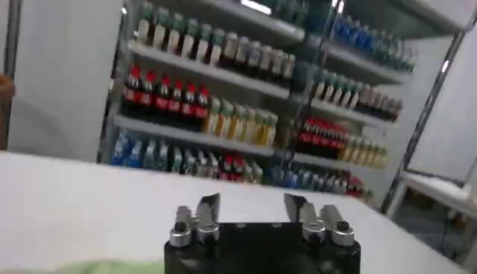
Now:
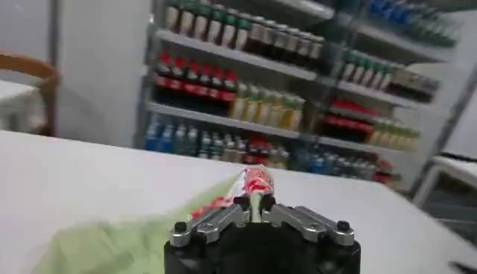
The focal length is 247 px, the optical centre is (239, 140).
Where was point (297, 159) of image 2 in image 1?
[271, 177]
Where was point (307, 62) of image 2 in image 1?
[280, 79]
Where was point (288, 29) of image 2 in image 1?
[261, 47]
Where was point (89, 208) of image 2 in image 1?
[20, 233]
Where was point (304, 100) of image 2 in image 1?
[278, 118]
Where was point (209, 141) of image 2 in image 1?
[181, 158]
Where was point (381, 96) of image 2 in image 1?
[351, 115]
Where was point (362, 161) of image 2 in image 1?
[335, 178]
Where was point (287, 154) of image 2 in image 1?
[261, 172]
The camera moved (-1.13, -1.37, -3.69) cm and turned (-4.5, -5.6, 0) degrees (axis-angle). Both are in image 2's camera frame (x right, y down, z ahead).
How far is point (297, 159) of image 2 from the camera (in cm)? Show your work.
In image 1: (271, 177)
Lens distortion: small
Without the rotation = (271, 177) rotated by (4.5, 5.6, 0) degrees = (296, 158)
Shift in x = 296 - 297 = -1 px, too small to triangulate
Depth by eye: about 151.8 cm
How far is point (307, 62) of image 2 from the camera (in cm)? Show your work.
In image 1: (280, 79)
Lens distortion: small
Without the rotation = (280, 79) rotated by (4.5, 5.6, 0) degrees = (307, 56)
Shift in y = 56 - 62 = -6 px, too small to triangulate
Depth by eye: about 143.1 cm
